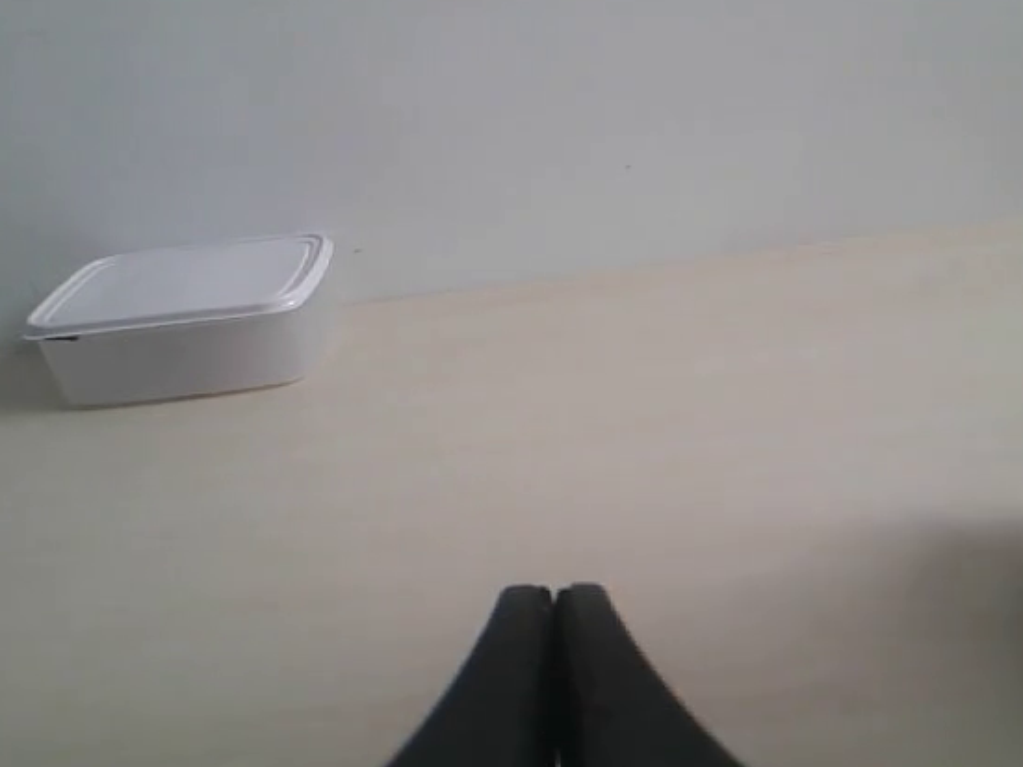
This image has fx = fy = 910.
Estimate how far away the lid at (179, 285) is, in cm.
60.5
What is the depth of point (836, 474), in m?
0.47
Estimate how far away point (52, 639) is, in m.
0.42
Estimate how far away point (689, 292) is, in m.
0.67
